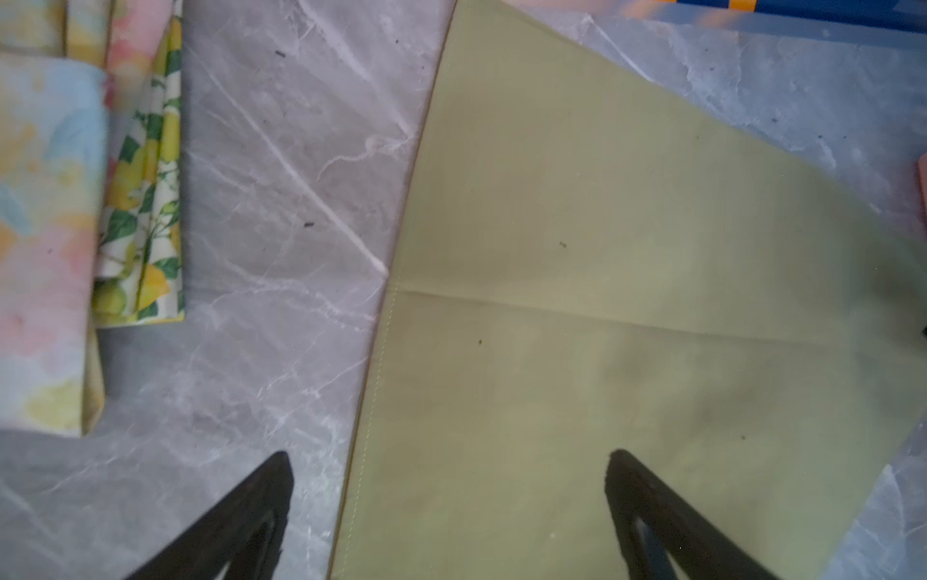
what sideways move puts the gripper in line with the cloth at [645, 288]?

Right: 13.7 cm

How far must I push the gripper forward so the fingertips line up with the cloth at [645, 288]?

13.7 cm

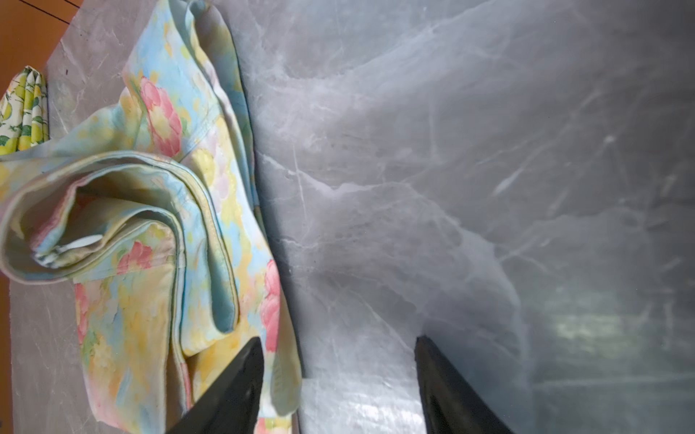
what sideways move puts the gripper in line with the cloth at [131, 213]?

Left: 12.0 cm

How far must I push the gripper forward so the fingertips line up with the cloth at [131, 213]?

6.6 cm

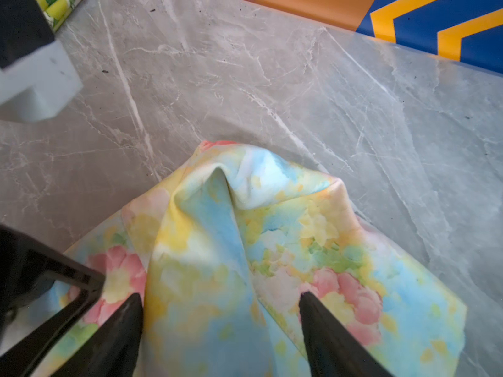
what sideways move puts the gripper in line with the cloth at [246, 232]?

Right: 1.9 cm

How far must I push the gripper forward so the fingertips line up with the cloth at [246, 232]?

5.4 cm

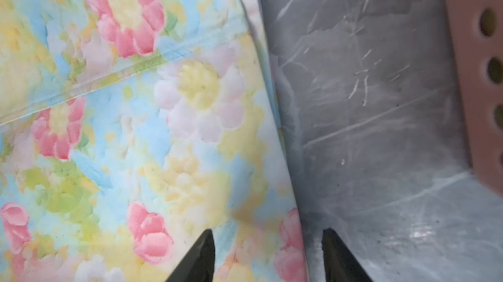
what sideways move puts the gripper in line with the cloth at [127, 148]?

Left: 7.6 cm

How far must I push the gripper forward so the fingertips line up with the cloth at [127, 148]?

3.6 cm

